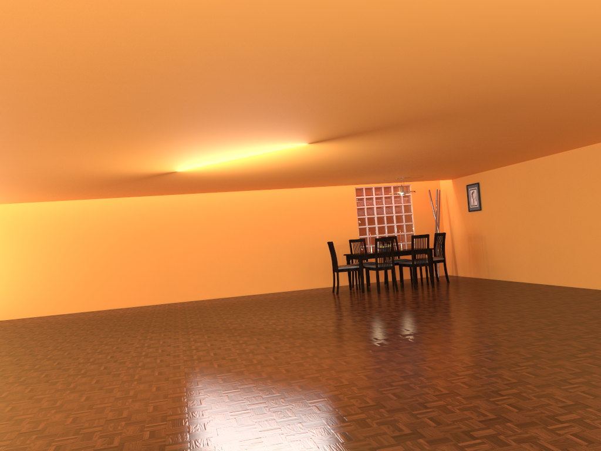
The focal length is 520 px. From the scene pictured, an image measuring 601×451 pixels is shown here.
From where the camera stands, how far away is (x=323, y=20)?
2025 millimetres

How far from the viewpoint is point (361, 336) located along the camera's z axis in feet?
14.6

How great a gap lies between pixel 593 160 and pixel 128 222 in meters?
6.64

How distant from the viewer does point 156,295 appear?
27.5 feet

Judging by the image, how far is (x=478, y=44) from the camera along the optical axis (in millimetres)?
2429

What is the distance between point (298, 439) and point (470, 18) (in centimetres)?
192

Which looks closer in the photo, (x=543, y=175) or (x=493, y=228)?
(x=543, y=175)

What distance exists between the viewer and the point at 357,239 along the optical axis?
872 centimetres

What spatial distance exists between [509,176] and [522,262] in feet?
4.16

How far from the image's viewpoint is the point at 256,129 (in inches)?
153

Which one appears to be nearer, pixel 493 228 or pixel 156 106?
pixel 156 106

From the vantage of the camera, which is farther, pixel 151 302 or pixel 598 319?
pixel 151 302

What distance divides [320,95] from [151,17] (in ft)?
4.49

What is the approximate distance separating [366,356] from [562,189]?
170 inches

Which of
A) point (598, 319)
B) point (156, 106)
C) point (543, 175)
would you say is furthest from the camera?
point (543, 175)

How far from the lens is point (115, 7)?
70.3 inches

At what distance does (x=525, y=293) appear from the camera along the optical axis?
636 centimetres

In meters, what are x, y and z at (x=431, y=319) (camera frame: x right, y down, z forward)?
(1.27, 0.91, 5.03)

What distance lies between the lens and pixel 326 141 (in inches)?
180

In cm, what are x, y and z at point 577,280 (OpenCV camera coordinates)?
(346, 69, 650)

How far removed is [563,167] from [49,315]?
7.63 meters

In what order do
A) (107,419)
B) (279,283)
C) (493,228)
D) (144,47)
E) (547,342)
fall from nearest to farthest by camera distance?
(144,47), (107,419), (547,342), (493,228), (279,283)

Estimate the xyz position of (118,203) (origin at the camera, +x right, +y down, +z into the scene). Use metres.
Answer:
(-2.90, -0.35, 8.32)
